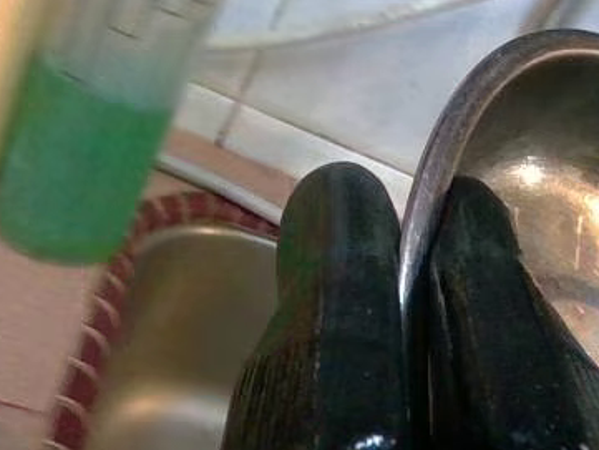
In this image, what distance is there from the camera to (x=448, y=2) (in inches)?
15.54

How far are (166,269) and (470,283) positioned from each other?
0.32 meters

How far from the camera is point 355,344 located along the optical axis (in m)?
0.06

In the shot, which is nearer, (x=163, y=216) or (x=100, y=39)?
(x=100, y=39)

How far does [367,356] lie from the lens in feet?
0.20

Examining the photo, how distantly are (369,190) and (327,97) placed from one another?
376 mm

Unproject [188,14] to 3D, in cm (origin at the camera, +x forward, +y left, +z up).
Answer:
(25.0, 4.2, 7.9)

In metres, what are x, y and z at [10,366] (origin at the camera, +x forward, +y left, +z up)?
(0.244, 0.100, -0.049)

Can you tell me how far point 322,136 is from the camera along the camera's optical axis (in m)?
0.47

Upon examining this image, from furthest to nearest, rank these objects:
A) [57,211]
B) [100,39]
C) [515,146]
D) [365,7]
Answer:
[365,7], [57,211], [100,39], [515,146]

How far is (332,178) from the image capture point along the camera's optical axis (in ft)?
0.30

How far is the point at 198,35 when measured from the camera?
0.859ft

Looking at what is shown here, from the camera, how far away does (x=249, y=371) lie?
68 mm

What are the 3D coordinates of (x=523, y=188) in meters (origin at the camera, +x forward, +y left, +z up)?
(0.168, -0.058, 0.009)

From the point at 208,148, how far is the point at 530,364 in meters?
0.41

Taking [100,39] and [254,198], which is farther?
[254,198]

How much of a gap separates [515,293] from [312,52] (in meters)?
0.39

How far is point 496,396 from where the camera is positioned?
0.06 meters

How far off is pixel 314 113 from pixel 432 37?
96mm

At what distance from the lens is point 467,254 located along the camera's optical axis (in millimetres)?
78

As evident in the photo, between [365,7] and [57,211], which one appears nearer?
[57,211]

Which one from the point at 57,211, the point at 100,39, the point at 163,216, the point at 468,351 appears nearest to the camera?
the point at 468,351

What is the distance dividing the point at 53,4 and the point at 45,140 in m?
0.05
